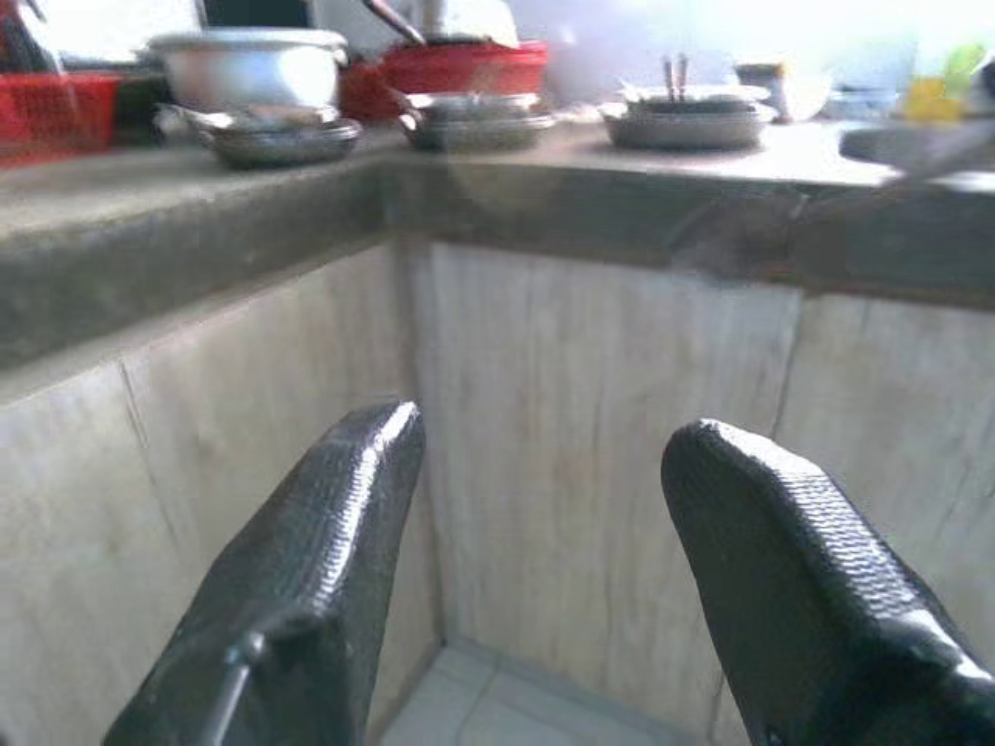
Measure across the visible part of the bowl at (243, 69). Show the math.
Actual span ≈ 20.8 cm
Edge pixels: (167, 69), (338, 69)
Span in pixels = 338 − 167 = 171 px
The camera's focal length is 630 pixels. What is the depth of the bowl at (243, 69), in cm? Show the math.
Distance = focal length × actual span / span in pixels = 630 × 20.8 / 171 = 76.6 cm
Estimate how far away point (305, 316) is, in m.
0.607
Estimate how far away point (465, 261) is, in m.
0.698
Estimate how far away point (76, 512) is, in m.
0.448
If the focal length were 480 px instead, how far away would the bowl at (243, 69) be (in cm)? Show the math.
Distance = focal length × actual span / span in pixels = 480 × 20.8 / 171 = 58.4 cm
